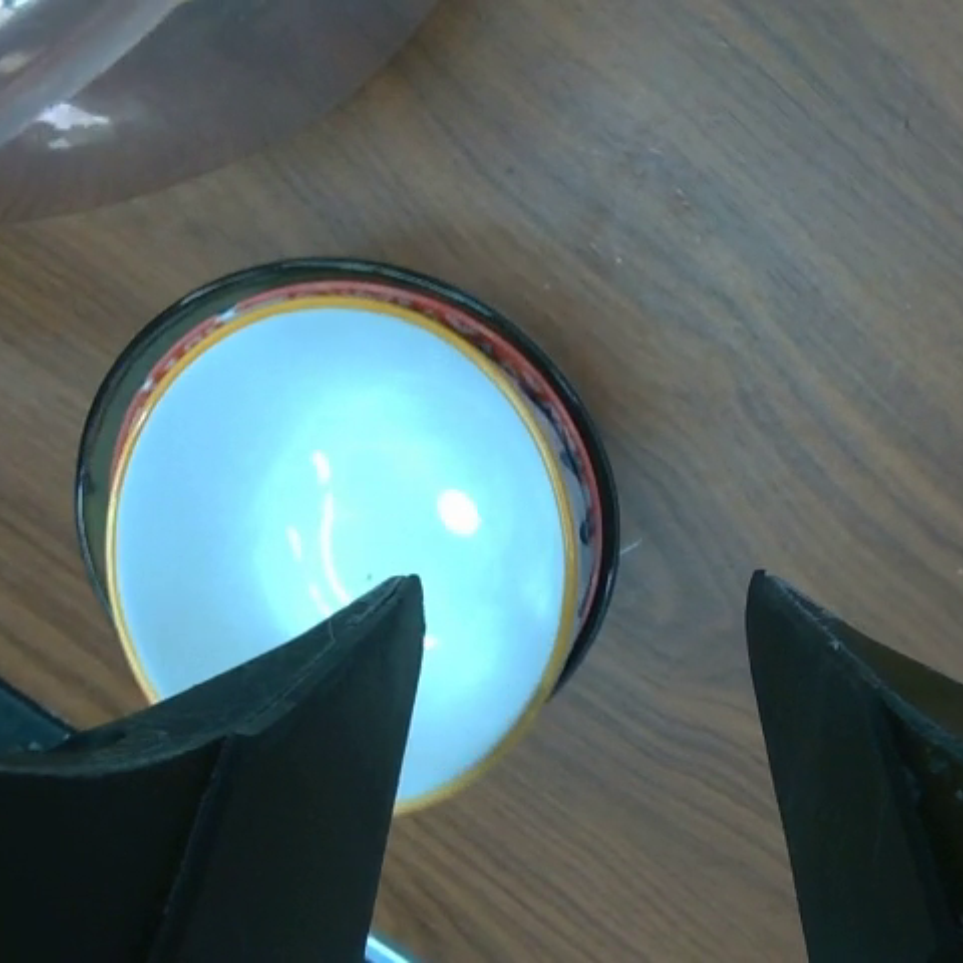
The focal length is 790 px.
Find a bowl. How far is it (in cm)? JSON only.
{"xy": [322, 430], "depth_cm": 19.4}
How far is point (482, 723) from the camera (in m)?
0.165
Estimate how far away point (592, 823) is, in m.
0.289
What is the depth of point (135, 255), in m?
0.233
